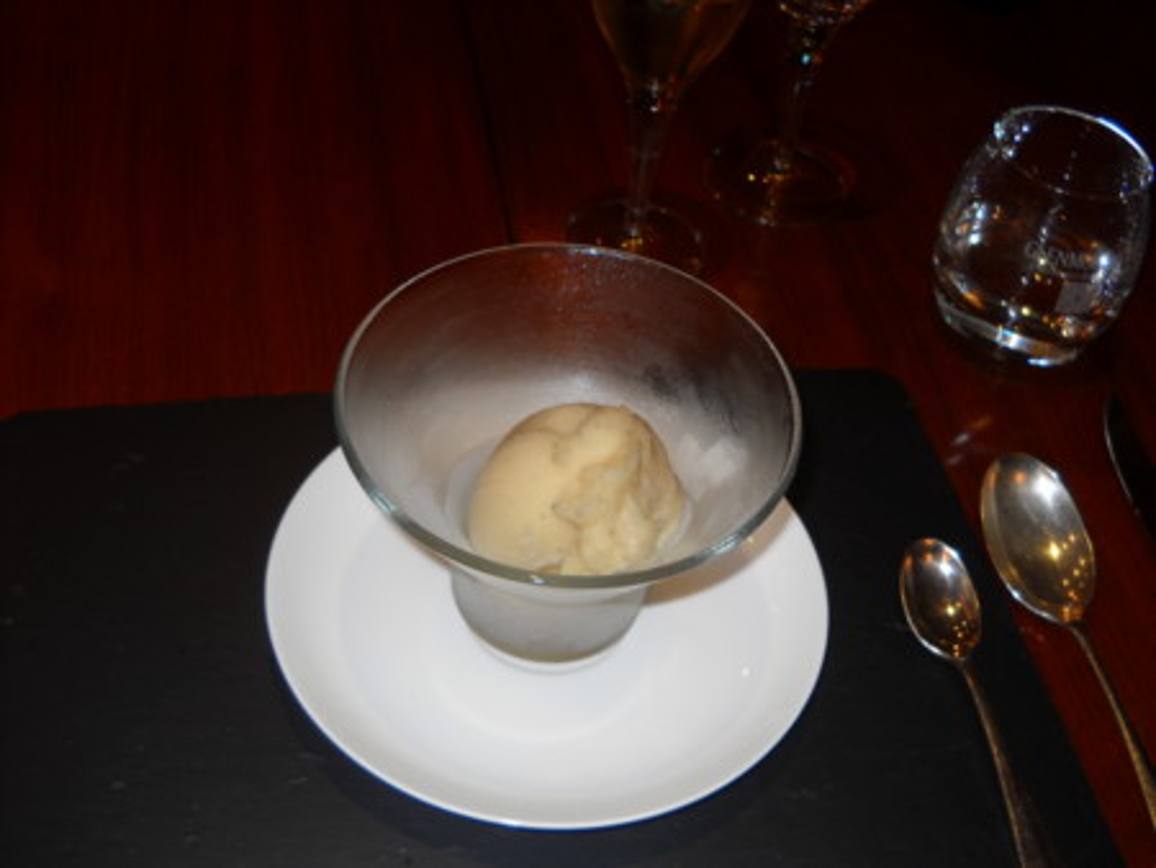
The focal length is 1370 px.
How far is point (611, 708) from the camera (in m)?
0.467
